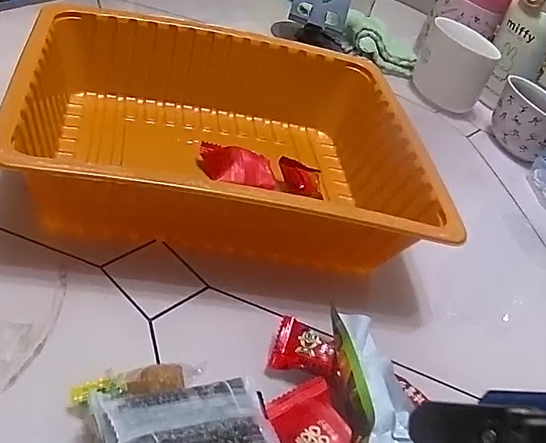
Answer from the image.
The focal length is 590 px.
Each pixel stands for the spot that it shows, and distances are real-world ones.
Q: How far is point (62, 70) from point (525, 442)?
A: 38.4 cm
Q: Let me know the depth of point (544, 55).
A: 65.1 cm
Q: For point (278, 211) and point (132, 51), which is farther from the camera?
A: point (132, 51)
